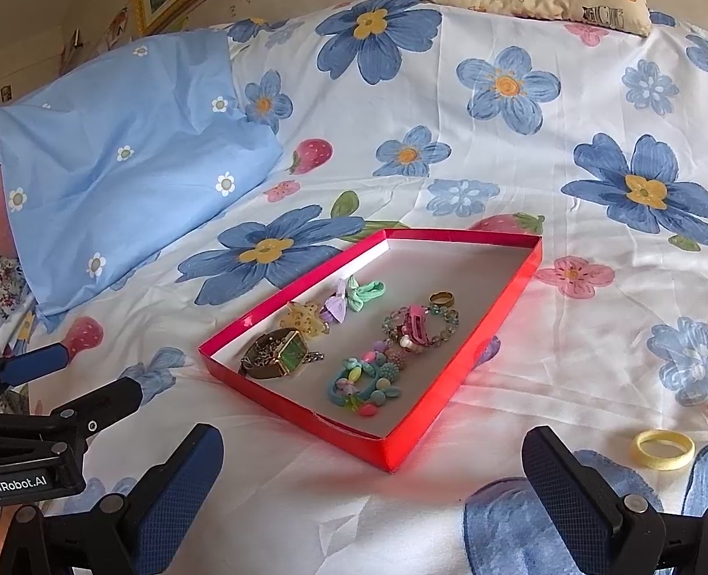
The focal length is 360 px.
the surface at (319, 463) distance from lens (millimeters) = 177
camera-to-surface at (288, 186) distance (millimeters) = 719
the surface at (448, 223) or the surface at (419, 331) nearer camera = surface at (419, 331)
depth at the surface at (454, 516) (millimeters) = 125
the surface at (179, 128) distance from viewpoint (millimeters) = 778
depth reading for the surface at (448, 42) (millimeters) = 531
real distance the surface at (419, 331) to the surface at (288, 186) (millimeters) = 546
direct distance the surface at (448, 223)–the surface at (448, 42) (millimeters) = 364
